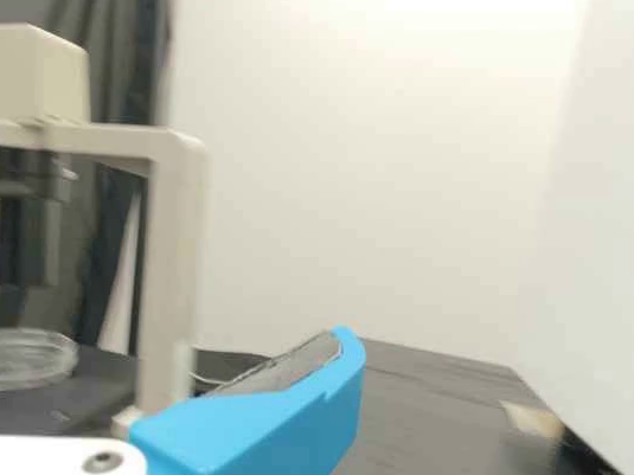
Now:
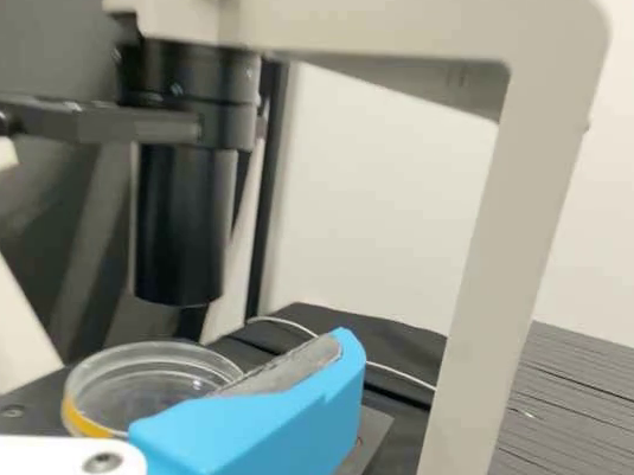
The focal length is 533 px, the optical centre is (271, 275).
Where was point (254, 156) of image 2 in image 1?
[128, 221]
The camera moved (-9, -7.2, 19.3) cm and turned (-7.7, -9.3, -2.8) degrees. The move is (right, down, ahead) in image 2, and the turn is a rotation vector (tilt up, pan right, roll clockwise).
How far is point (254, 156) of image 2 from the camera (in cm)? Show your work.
Same point in image 1: (128, 221)
Lens distortion: small
Corrected for the turn = (128, 221) rotated by (7.7, 9.3, 2.8) degrees = (220, 145)
Shift in x = 220 − 254 = -34 px
Pixels from centre = 220 − 271 = -51 px
Depth = (focal length × move right − pixels from centre × move ahead) ÷ shift = (533 × (-9) − (-51) × 19.3) ÷ (-34) = (-4797 − (-984.3)) ÷ (-34) = -3812.7 ÷ (-34) = 112.1 cm
